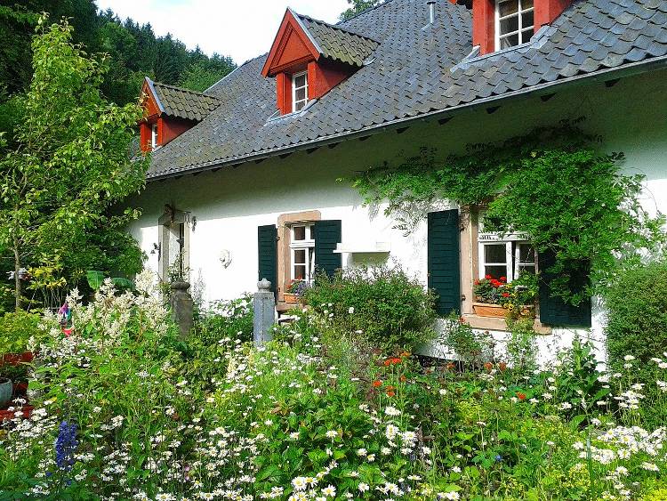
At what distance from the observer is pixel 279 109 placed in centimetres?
973

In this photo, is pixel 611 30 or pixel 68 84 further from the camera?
pixel 68 84

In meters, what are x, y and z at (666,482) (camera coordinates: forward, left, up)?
(2.73, -1.72, -1.20)

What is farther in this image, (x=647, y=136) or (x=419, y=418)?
(x=647, y=136)

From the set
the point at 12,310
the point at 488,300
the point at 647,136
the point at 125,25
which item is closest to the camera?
the point at 647,136

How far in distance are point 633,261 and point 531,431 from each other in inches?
92.8

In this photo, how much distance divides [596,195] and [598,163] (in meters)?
0.39

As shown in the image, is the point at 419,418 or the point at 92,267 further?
the point at 92,267

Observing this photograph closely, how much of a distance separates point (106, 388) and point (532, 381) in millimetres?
4116

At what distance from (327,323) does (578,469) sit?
3.94 metres

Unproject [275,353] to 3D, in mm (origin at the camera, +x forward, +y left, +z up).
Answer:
(4922, 542, -960)

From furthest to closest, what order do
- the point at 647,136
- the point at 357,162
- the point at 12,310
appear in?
the point at 12,310 > the point at 357,162 > the point at 647,136

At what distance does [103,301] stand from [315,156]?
473cm

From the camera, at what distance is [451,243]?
6.64m

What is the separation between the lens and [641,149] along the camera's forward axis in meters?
5.29

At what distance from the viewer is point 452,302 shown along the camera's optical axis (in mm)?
6645

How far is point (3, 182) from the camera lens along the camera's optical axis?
8242mm

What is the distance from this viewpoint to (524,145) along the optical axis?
19.3 ft

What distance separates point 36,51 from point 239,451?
7531 mm

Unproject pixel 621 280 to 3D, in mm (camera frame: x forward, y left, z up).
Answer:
(4918, -2676, -281)

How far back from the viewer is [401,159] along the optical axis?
734cm

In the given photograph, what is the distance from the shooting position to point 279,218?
30.0ft

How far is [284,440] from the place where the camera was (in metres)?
3.00
